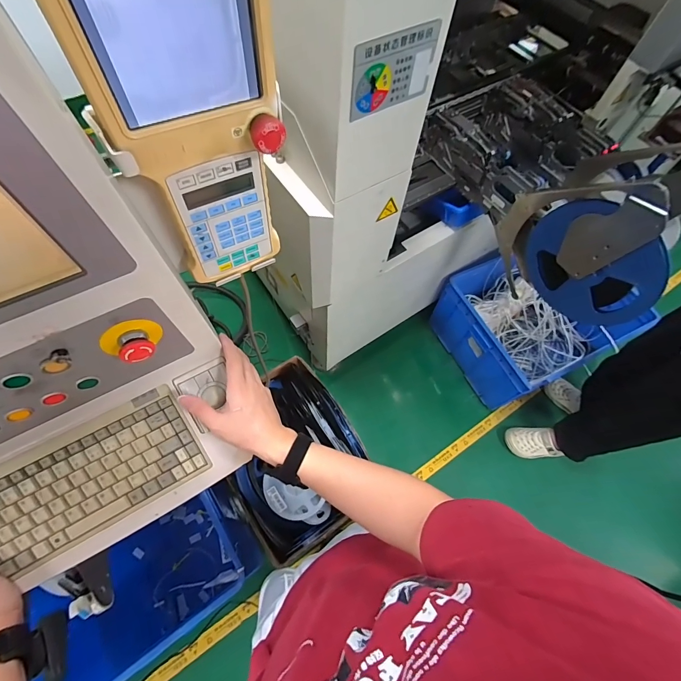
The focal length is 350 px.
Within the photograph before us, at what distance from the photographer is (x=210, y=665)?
1101mm

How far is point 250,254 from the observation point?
432mm

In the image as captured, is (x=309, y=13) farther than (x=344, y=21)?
Yes

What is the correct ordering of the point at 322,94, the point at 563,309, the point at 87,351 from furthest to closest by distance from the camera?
the point at 563,309 > the point at 322,94 > the point at 87,351

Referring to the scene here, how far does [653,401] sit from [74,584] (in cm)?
165.7

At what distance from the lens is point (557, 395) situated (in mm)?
1514

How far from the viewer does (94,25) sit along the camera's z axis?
20.8 cm

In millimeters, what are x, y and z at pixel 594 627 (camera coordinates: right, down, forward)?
(153, 173, 214)

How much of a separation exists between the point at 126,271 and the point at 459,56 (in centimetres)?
151.5

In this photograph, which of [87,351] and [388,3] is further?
[388,3]

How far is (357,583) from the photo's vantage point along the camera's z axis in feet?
1.43

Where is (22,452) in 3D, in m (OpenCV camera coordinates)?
(-0.370, 0.130, 0.411)

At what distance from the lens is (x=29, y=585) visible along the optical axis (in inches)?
16.71

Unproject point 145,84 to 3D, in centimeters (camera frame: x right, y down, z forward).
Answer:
(-13.5, -17.7, 24.5)

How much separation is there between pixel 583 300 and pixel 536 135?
0.52 m

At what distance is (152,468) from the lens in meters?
0.46

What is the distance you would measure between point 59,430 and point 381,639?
417mm

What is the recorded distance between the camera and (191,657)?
1.14m

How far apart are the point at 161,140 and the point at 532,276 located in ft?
3.32

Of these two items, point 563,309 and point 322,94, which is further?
point 563,309

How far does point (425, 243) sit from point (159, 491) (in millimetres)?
996

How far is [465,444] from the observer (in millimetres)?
1463

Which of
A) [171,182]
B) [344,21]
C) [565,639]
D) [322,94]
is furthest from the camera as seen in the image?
[322,94]
